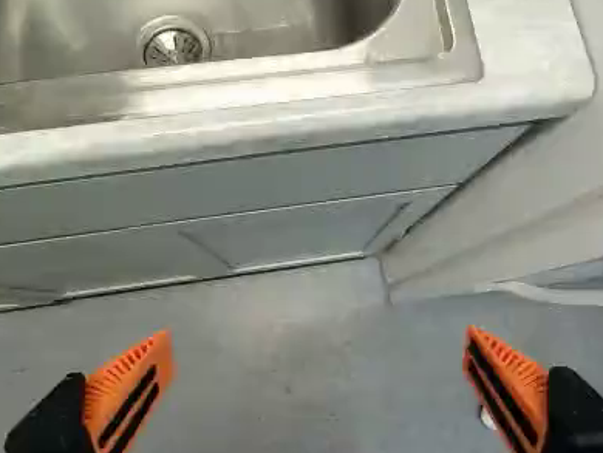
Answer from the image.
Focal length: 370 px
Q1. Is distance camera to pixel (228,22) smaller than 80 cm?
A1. Yes.

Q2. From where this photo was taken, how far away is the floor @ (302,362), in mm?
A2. 1090 mm.

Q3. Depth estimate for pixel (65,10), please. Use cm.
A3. 55.7 cm.

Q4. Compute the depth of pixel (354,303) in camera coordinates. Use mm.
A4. 1132 mm.

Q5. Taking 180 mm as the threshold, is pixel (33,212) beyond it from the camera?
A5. Yes.

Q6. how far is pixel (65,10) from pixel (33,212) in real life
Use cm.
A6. 35.2 cm.

